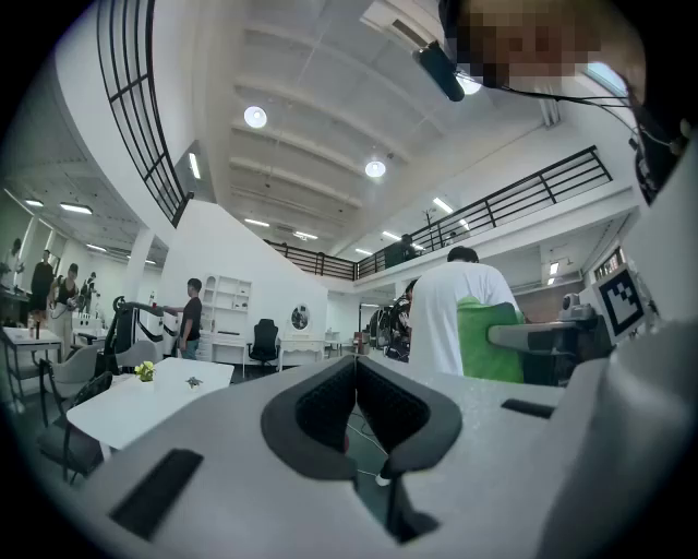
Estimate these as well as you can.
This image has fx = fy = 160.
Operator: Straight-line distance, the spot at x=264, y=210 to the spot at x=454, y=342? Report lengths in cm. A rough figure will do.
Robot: 852
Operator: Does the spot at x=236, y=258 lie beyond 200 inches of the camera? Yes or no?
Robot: no
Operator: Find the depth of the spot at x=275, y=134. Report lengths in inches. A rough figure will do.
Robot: 144
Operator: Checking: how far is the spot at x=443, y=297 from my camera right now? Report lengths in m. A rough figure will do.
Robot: 0.66
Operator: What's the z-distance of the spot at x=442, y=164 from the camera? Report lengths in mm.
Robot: 3836
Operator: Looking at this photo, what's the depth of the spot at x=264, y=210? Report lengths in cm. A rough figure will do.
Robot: 693
